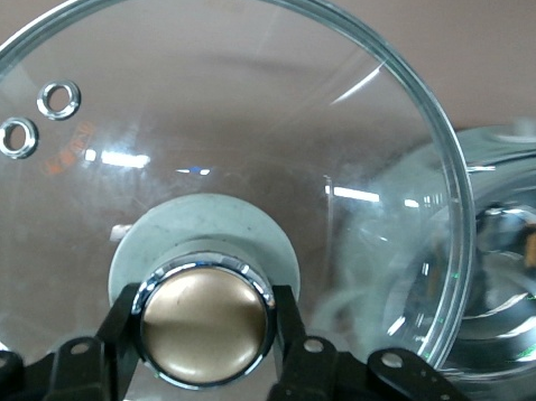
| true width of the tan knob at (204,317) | 0.037 meters |
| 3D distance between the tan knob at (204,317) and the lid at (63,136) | 0.110 meters |
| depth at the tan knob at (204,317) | 0.129 meters |
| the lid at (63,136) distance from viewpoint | 0.195 meters |
